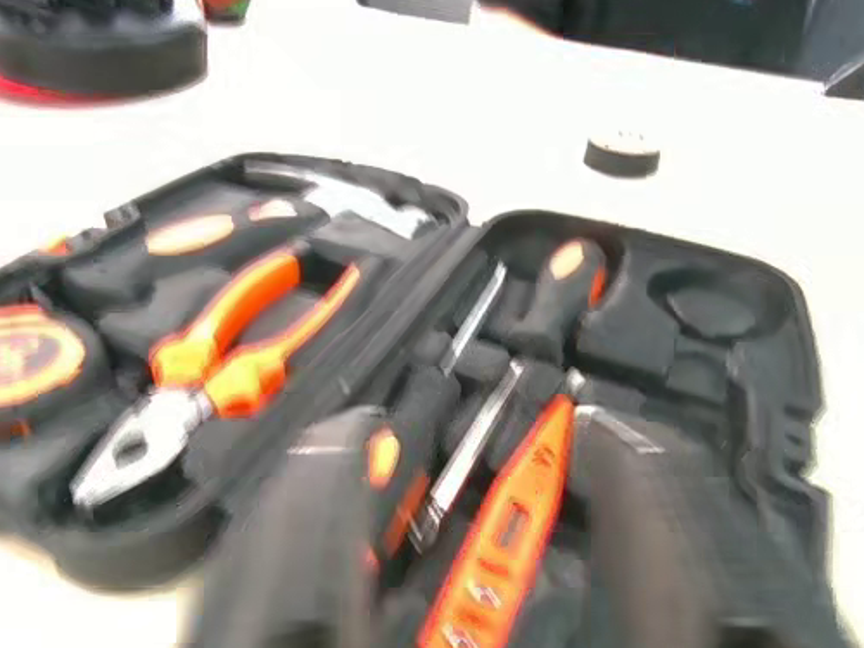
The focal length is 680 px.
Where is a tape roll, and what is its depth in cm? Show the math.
Position in the image: (619, 152)
Opposite edges: (586, 154), (659, 154)
Apparent span = 659 - 586 = 73 px
Physical span ~ 4.7 cm
Depth = focal length * physical span / apparent span = 680 * 4.7 / 73 = 43.8 cm
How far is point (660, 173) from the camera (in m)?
0.452
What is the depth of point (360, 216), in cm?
32.4
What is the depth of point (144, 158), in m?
0.429
